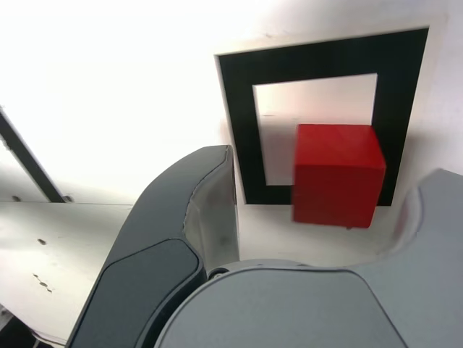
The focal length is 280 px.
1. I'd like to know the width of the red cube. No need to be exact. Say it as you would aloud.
forty millimetres
